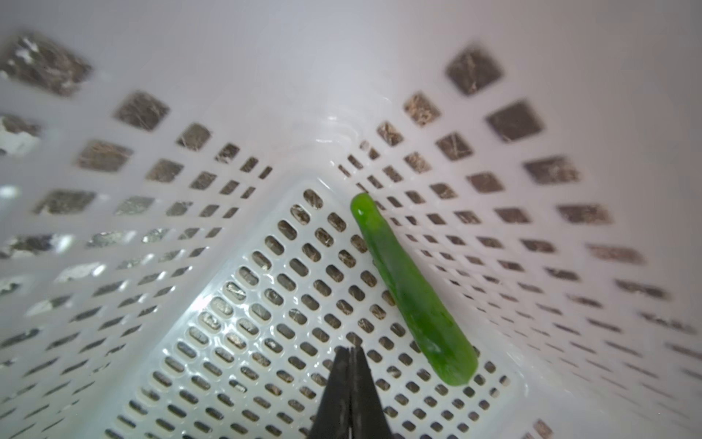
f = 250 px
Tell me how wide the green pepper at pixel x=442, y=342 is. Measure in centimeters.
~1.9 centimeters
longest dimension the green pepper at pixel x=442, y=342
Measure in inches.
~3.9 inches
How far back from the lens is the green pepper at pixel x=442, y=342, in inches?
~4.8 inches
